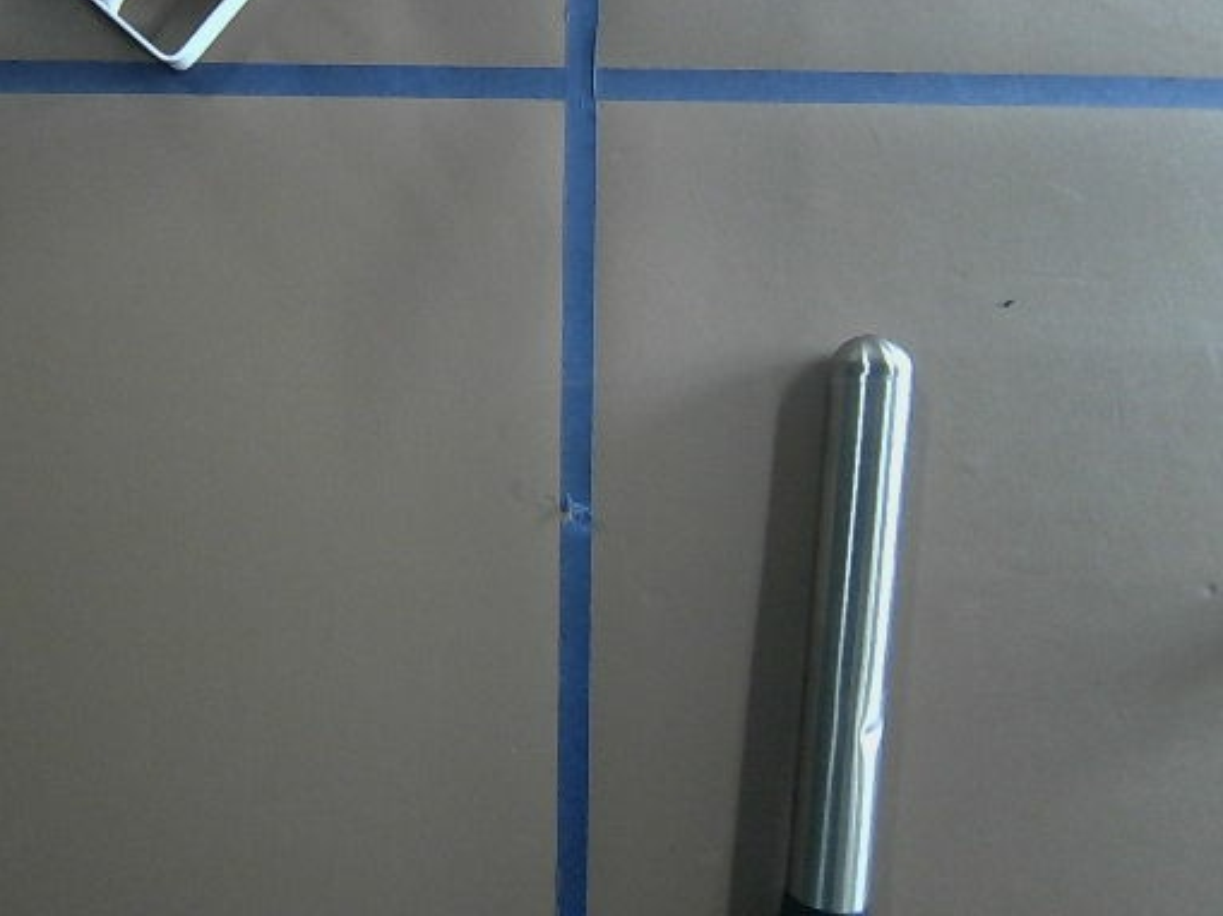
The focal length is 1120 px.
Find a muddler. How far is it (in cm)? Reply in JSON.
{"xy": [851, 631], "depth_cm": 33.6}
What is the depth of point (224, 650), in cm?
34.6
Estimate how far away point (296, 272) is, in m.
0.342
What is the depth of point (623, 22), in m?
0.343
